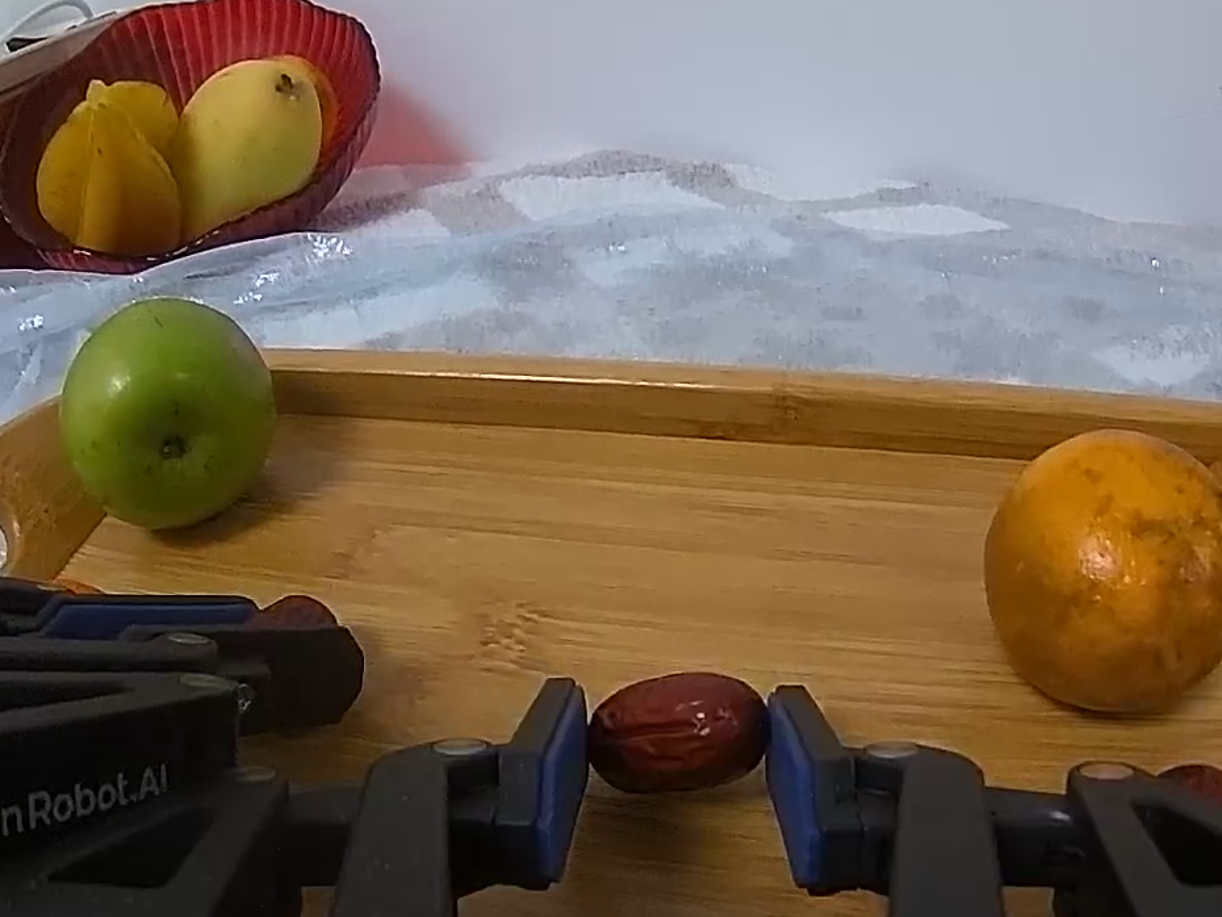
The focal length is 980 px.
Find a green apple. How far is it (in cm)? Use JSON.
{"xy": [164, 402], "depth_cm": 21.0}
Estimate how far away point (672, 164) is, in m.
0.54
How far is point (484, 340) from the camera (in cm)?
33.4
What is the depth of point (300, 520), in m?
0.24
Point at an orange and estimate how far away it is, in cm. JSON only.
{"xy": [1113, 544], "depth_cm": 15.5}
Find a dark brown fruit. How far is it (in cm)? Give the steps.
Position in the image: (682, 728)
Edge pixels: (678, 674), (678, 790)
Size in the image = 790 - 674 = 116 px
Real size ≈ 1.7 cm
Distance from the camera = focal length × real size / size in the image = 980 × 1.7 / 116 = 14.4 cm
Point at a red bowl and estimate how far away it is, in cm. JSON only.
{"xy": [171, 46], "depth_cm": 49.8}
